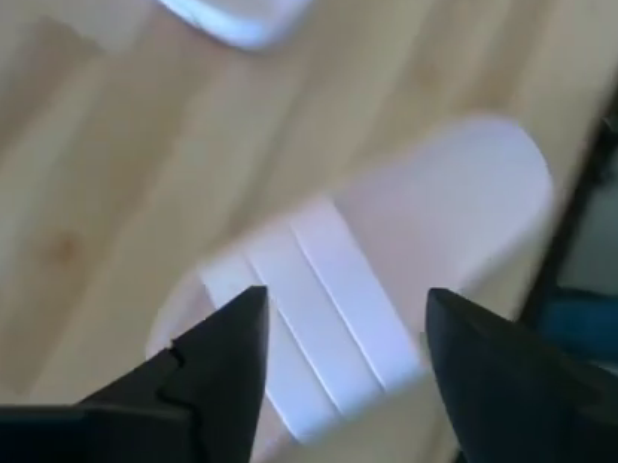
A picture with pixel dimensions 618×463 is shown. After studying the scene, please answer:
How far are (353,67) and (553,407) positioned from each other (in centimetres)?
25.8

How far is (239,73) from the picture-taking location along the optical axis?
269 mm

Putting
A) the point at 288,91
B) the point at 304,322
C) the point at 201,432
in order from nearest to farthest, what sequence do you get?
the point at 201,432
the point at 304,322
the point at 288,91

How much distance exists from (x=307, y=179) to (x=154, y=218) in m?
0.088

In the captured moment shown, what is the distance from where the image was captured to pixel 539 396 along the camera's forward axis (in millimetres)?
65

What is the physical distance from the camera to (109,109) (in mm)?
250

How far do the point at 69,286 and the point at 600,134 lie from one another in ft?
1.147

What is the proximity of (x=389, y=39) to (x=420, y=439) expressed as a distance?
0.250m

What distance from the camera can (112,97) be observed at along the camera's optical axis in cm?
25.0

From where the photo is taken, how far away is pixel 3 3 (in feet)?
0.768

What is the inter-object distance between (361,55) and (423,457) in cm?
25.3

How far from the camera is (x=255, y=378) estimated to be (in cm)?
9.0

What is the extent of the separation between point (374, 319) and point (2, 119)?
0.676ft

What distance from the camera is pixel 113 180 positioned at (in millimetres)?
251

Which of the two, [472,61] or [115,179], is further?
[472,61]

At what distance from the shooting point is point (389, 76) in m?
0.296

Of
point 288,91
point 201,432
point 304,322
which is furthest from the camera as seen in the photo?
point 288,91

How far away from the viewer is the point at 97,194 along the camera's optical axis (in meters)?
0.249

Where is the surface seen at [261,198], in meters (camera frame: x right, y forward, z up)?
(-0.027, 0.273, 0.019)

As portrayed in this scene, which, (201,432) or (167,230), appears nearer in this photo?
(201,432)

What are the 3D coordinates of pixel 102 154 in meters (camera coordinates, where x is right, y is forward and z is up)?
(-0.108, 0.249, 0.040)

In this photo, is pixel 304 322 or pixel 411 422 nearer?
pixel 304 322

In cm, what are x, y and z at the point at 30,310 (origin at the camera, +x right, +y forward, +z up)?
(-14.0, 24.0, -4.0)
